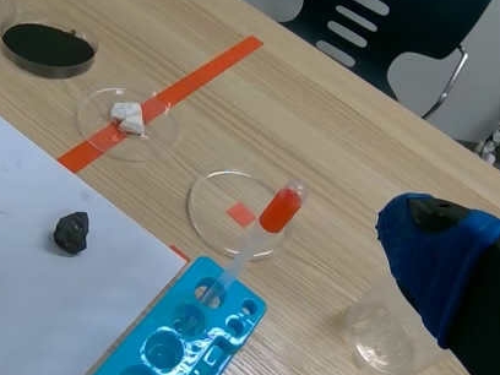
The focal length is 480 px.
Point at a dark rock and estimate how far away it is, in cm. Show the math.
Location: (70, 234)
Edges: (71, 215), (71, 254)
Size in the image = 254 - 215 = 39 px
Actual size ≈ 2.7 cm
Distance from the camera = focal length * actual size / size in the image = 480 * 2.7 / 39 = 33.2 cm
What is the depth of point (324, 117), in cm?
54.0
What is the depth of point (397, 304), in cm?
32.0
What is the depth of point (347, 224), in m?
0.448
